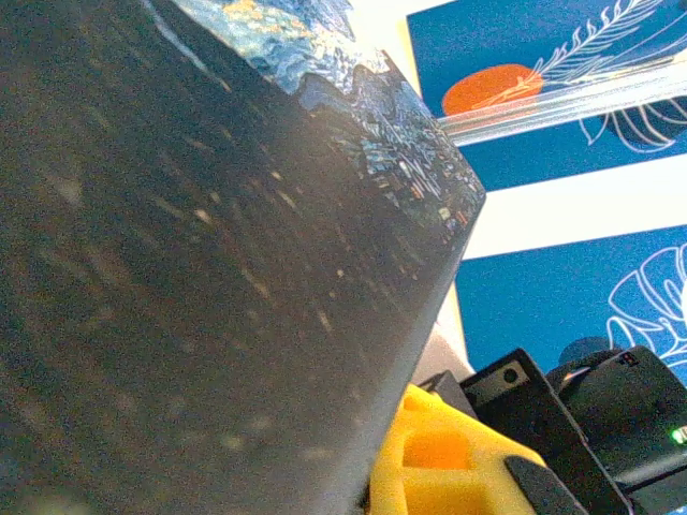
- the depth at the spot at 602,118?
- 70.8 cm
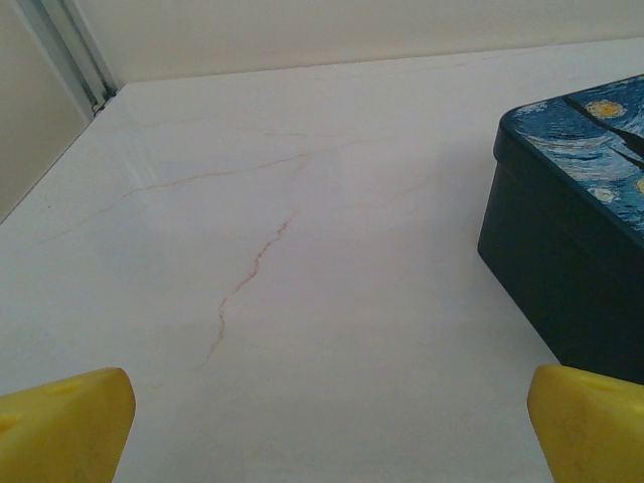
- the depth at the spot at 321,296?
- 20.2 cm
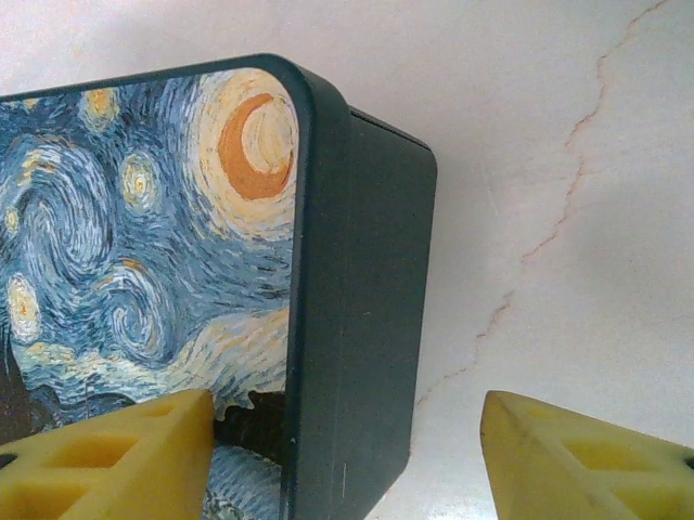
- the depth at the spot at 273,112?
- 8.0 cm
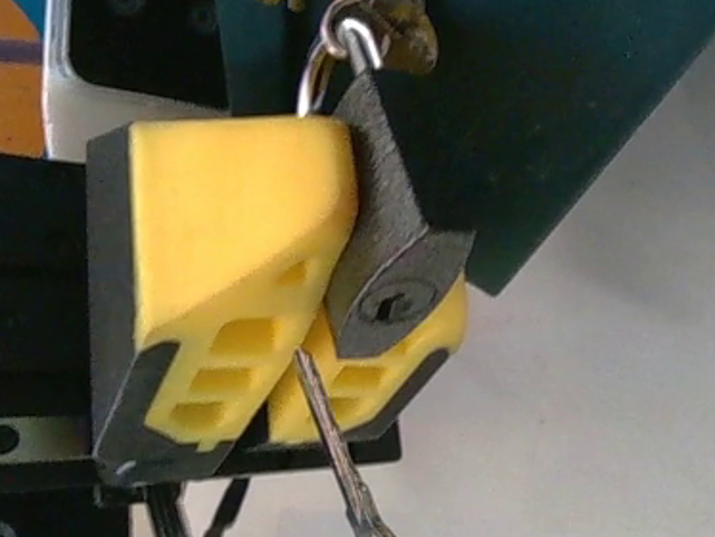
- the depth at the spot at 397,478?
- 32.8 cm
